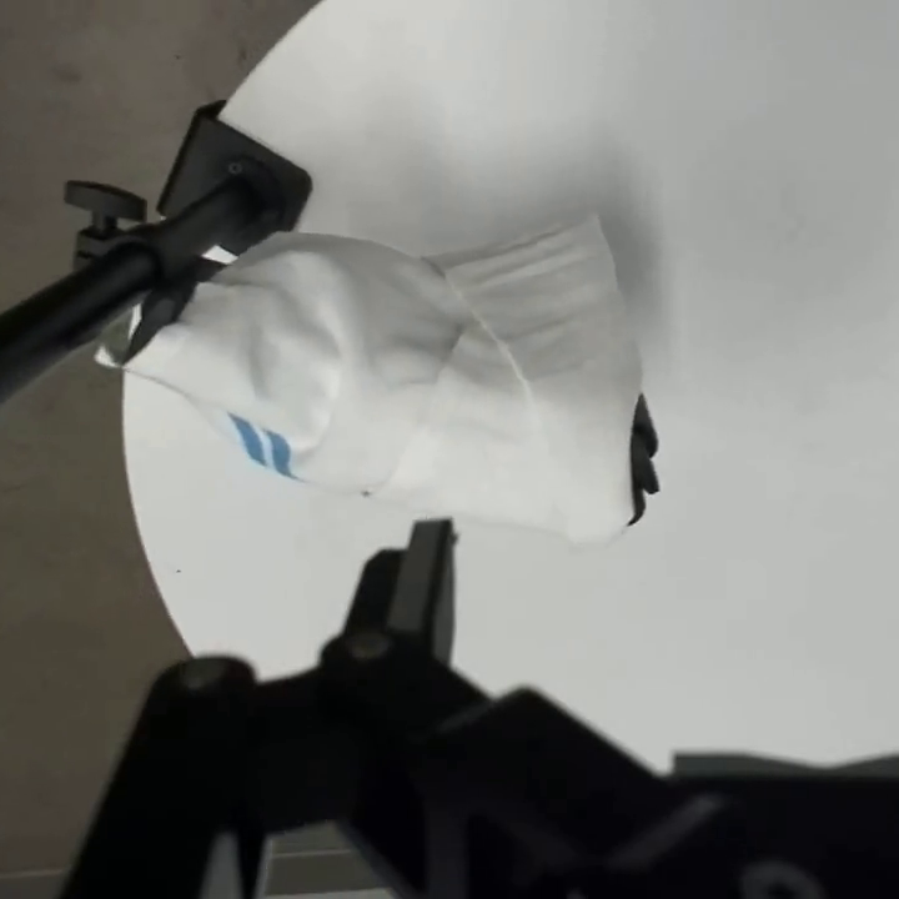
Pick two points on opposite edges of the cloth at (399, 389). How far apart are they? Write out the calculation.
Actual span ≈ 20.5 cm
Opposite edges: (190, 402), (640, 376)
Span in the image = √((640 - 190)² + (402 - 376)²) = 451 px
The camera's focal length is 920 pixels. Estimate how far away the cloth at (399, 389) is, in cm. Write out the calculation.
Distance = focal length · actual span / span in the image = 920 · 20.5 / 451 = 41.8 cm
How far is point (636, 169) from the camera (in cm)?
60.6
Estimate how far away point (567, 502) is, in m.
0.414
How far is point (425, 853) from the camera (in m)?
0.104
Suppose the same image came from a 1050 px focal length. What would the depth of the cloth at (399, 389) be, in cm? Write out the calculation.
Distance = focal length · actual span / span in the image = 1050 · 20.5 / 451 = 47.7 cm
